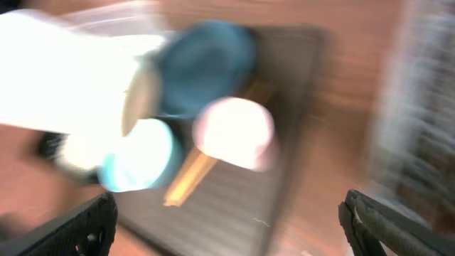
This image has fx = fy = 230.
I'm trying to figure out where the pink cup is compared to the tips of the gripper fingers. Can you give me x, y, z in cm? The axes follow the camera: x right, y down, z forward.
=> (0.9, -3.5, 17.4)
